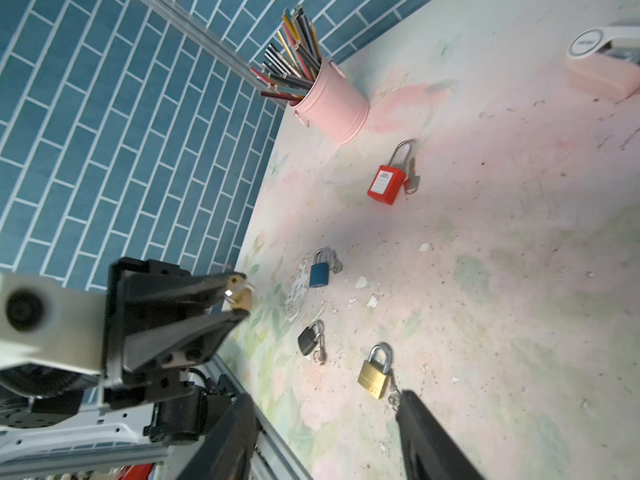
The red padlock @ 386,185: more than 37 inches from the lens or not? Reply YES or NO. NO
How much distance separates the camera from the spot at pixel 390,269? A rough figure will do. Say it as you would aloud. fourteen inches
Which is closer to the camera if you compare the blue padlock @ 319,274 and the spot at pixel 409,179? the spot at pixel 409,179
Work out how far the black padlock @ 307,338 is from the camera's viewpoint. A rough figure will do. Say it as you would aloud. sixteen inches
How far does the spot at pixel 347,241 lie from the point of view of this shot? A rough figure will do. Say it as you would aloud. seventeen inches
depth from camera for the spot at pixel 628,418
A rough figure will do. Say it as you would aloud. seven inches
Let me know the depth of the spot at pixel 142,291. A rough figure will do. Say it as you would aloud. seven inches
